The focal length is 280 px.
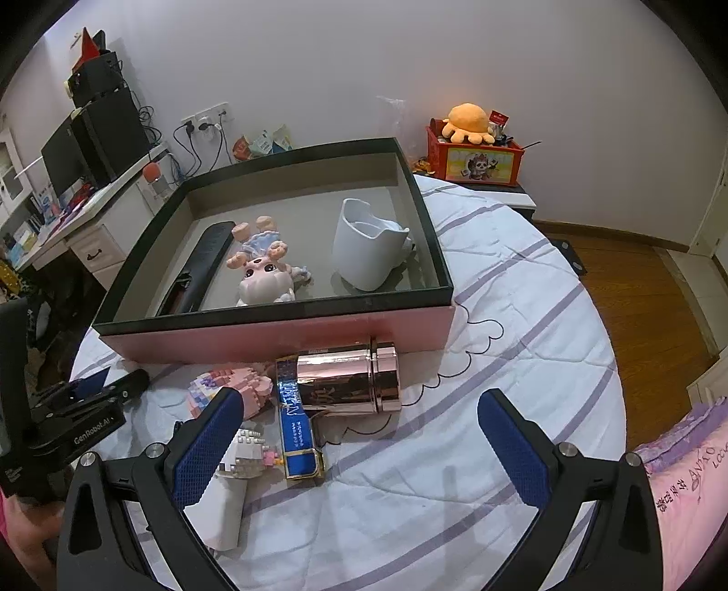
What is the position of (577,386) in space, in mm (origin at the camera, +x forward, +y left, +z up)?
(144, -150, -52)

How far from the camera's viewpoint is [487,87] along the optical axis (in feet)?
2.403

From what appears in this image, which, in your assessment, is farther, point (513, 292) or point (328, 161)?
point (328, 161)

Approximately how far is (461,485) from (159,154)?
144.6 centimetres

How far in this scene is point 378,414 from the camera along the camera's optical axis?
0.159 metres

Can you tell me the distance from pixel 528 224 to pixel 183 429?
32.2cm

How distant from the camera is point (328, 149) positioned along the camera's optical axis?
11.18 inches

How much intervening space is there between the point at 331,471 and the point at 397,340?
0.288ft

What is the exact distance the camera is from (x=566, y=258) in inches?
44.67

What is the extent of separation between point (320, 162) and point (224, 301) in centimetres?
19.4

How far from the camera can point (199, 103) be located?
781mm

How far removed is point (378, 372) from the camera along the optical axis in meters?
0.135

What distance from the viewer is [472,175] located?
85.7cm

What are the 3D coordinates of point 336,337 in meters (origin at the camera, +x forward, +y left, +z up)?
(0.164, 0.013, -0.015)

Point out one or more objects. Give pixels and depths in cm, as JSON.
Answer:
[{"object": "blue bar", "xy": [296, 428], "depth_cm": 14.8}]

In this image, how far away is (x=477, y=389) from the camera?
0.522 ft

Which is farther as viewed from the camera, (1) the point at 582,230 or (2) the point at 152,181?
(1) the point at 582,230

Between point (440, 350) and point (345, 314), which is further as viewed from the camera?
point (440, 350)
